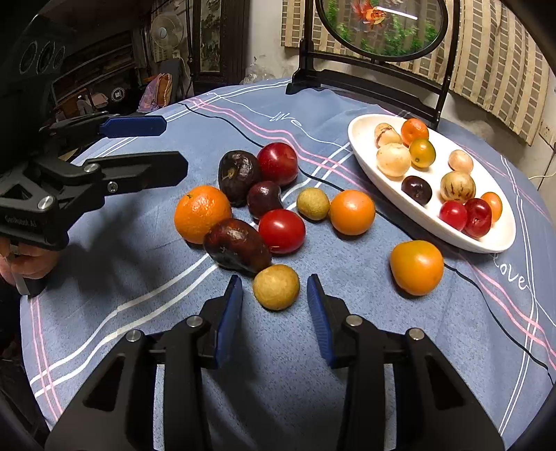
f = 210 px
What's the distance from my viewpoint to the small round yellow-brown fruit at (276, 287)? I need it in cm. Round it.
11 centimetres.
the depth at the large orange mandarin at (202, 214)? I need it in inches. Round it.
5 inches.
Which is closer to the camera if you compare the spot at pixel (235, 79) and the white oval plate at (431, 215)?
The white oval plate at (431, 215).
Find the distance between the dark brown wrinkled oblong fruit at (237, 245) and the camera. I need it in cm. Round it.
12 centimetres.
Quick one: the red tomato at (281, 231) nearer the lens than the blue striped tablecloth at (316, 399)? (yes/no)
No.
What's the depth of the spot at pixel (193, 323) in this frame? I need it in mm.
74 millimetres.
